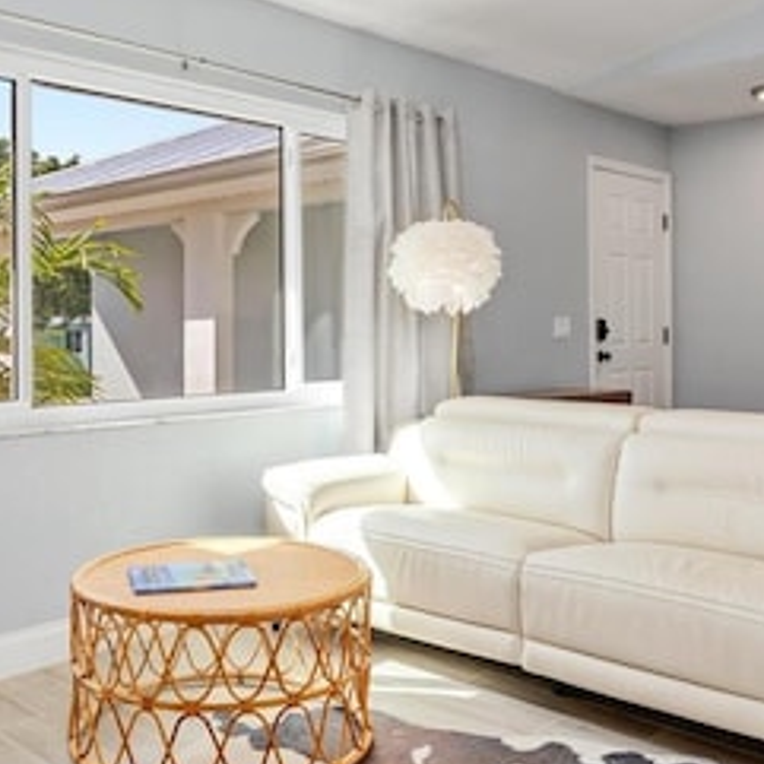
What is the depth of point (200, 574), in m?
2.557
